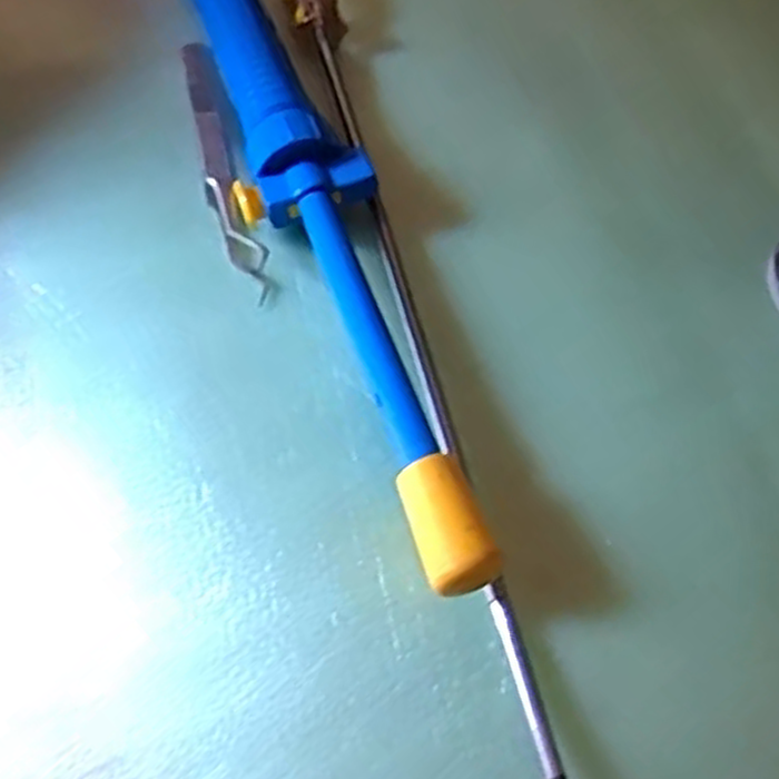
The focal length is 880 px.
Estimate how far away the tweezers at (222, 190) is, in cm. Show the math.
Edge pixels: (183, 45), (260, 306)
Real span parallel to the image plane ≈ 9.7 cm
Span in pixels = √((260 − 183)² + (306 − 45)²) = 272 px
Depth = focal length × real span ÷ span in pixels = 880 × 9.7 ÷ 272 = 31.4 cm
